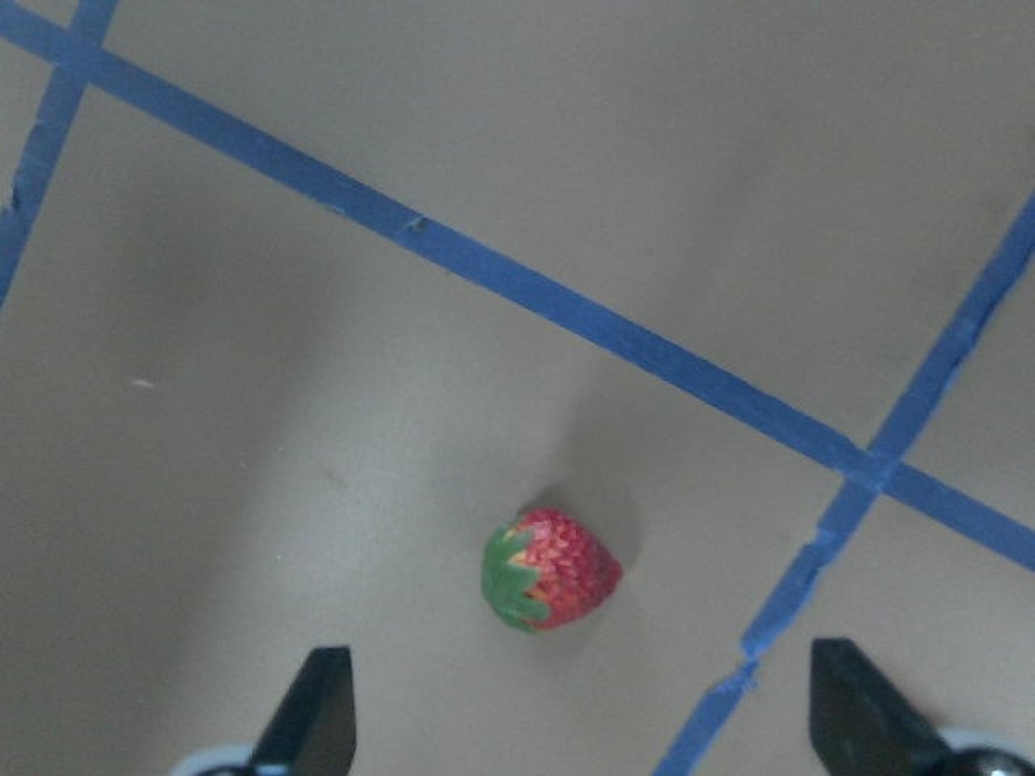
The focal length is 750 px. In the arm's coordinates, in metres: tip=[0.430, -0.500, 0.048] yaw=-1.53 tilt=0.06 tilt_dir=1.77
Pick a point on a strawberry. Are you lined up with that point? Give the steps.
Strawberry: pixel (547, 573)
Where the gripper would land: (576, 614)
Error right in the picture ≈ -0.007 m
Error up in the picture ≈ 0.010 m
Picture right, in the arm's axes = (cos(yaw), sin(yaw)) = (cos(-1.53), sin(-1.53)) = (0.041, -0.999)
Picture up, in the arm's axes = (-sin(yaw), cos(yaw)) = (0.999, 0.041)
Move = error right * picture right + error up * picture up = -0.007 * (0.041, -0.999) + 0.010 * (0.999, 0.041) = (0.010, 0.007) m
Target = tip + move = (0.430, -0.500) + (0.010, 0.007) = (0.440, -0.493) m
Distance to move = sqrt(0.010^2 + 0.007^2) = 0.012 m
Lined up (within 0.02 m)? 0.012 < 0.02, so yes
